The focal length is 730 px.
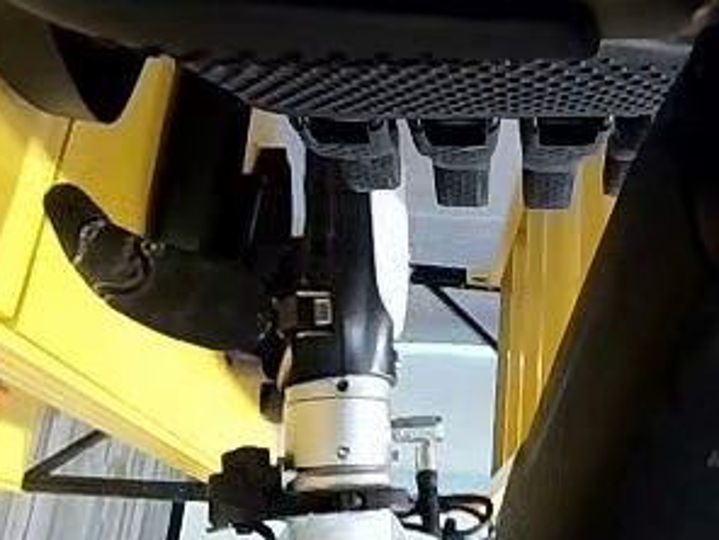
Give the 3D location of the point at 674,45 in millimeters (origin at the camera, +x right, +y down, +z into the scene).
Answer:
(27, -19, 59)

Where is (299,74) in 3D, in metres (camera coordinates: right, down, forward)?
(-0.006, -0.021, 0.084)

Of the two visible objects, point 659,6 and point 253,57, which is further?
point 253,57

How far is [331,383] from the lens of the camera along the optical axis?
325 mm

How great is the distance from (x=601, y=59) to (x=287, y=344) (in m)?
0.285

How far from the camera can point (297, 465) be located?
32.1cm

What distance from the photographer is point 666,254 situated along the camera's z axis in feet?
0.184

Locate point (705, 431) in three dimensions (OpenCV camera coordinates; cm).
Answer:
(2.9, 1.4, 5.6)

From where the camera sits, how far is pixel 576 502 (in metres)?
0.066

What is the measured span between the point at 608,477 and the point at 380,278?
0.900 feet

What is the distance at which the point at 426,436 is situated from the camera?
35.8cm

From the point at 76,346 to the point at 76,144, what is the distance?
0.446ft

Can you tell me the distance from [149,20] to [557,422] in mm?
51

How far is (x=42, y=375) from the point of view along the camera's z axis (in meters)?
0.533

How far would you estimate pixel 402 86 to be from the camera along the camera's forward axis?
8.5 centimetres

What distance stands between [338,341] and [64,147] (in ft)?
0.830

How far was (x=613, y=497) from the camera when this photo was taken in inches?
2.46

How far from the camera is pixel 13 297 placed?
46.2 cm

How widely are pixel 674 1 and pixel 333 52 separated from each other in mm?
31
